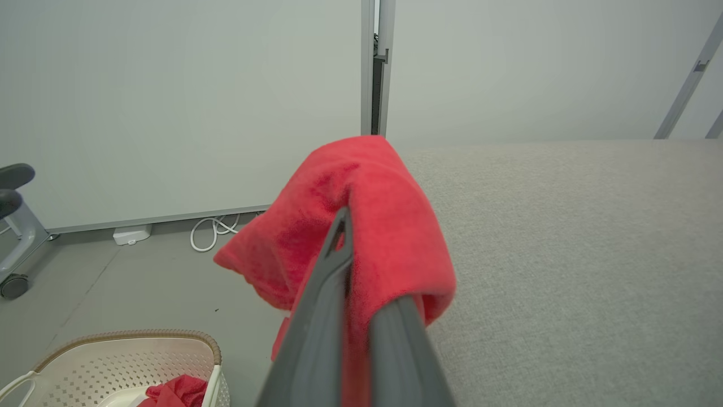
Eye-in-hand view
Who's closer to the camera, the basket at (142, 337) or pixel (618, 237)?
The basket at (142, 337) and pixel (618, 237) differ in depth, and the closer of them is pixel (618, 237).

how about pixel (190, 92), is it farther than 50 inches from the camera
no

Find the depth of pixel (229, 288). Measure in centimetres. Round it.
Pixel (229, 288) lies at roughly 69 centimetres from the camera.

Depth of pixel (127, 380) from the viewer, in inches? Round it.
From the lens, pixel (127, 380) is about 18 inches away.

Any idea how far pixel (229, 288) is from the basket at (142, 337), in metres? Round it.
Taking depth into account, pixel (229, 288) and the basket at (142, 337) are 0.26 metres apart.

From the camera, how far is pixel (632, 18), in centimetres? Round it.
The camera sees pixel (632, 18) at a depth of 70 centimetres.

